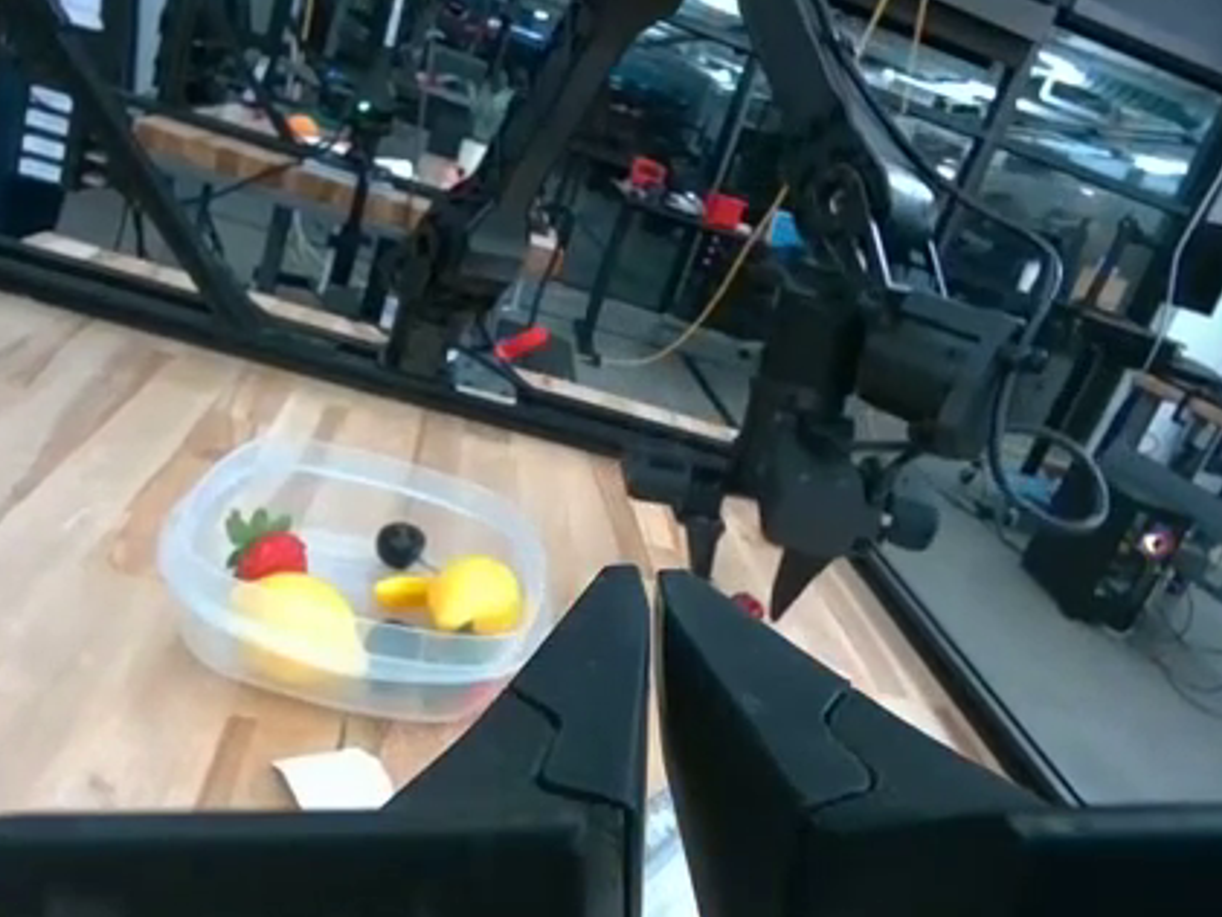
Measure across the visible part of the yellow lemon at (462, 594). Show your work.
Physical size ≈ 4.4 cm
Endpoints: (428, 594), (521, 594)
Size in the image = 521 − 428 = 93 px
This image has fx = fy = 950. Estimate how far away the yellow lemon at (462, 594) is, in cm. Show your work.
Distance = focal length × physical size ÷ size in the image = 950 × 4.4 ÷ 93 = 44.9 cm
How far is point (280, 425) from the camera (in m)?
0.644
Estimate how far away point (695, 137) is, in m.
4.145
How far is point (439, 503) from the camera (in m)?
0.514
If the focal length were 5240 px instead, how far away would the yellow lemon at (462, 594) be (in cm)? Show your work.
Distance = focal length × physical size ÷ size in the image = 5240 × 4.4 ÷ 93 = 247.9 cm
